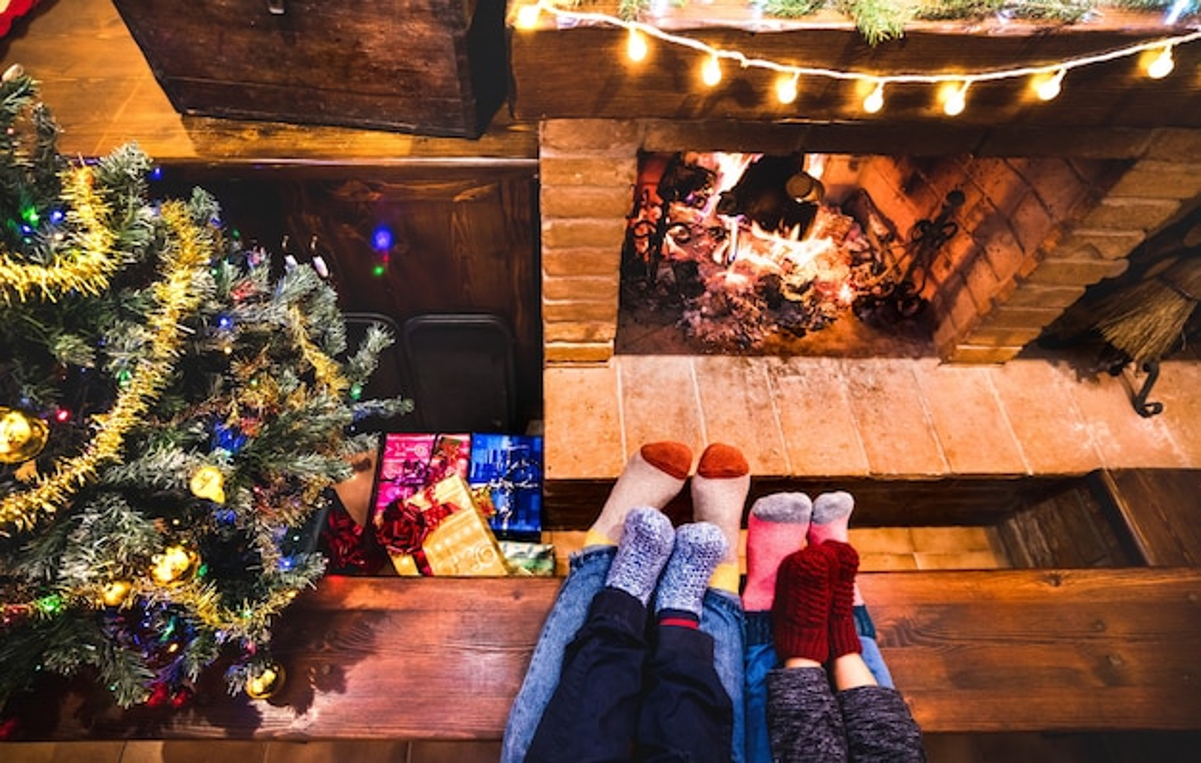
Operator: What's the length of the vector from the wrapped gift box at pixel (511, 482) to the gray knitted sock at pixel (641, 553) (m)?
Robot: ~0.44 metres
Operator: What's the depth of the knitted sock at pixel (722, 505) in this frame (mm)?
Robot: ~1357 millimetres
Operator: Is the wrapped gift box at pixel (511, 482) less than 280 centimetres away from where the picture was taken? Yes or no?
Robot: Yes
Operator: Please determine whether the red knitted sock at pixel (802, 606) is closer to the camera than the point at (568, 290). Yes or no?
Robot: Yes
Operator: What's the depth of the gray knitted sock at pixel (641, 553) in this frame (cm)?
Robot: ~123 centimetres
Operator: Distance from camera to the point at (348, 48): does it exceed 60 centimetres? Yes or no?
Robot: Yes
